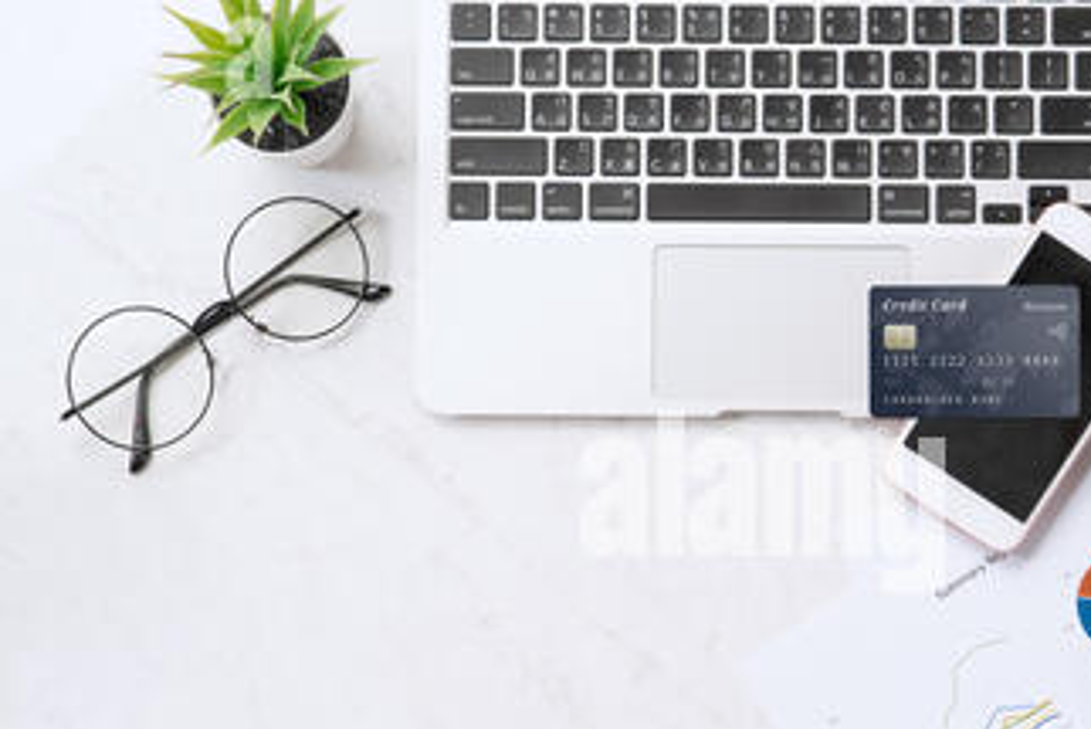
The estimated length of the laptop key at [757, 201] is 9 cm.
The larger object between the blue credit card and the eyeglasses turns out to be the eyeglasses.
From where the picture was taken, the blue credit card is about 89 cm away.
